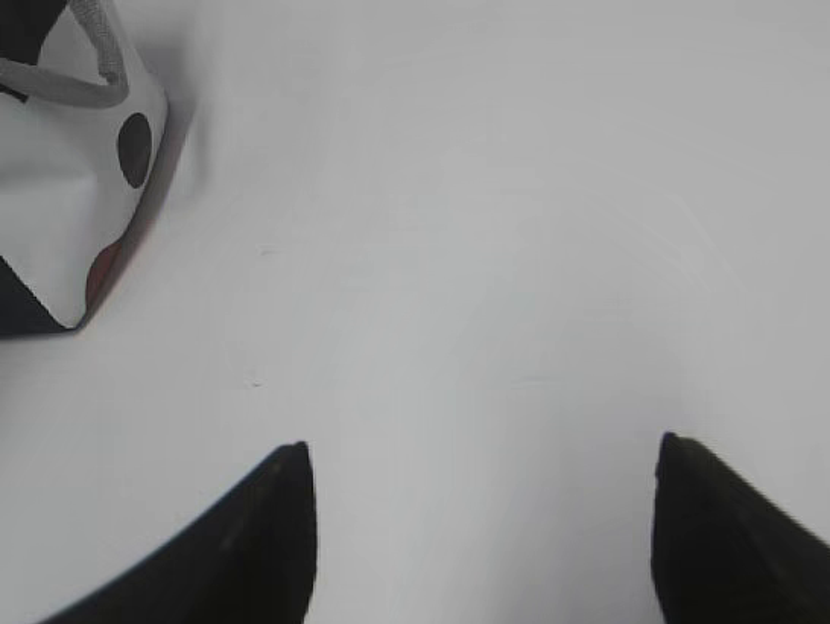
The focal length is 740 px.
The lateral correction needed for the bag at (x=82, y=107) is to the left.
For a straight-on approach to the grey strap handle, shift the end effector 22cm left and 4cm up.
In the end effector's frame, the bag at (x=82, y=107)'s up/down displacement from the approach line is 2cm up.
The gripper's remaining advance to be level with the grey strap handle is 30cm.
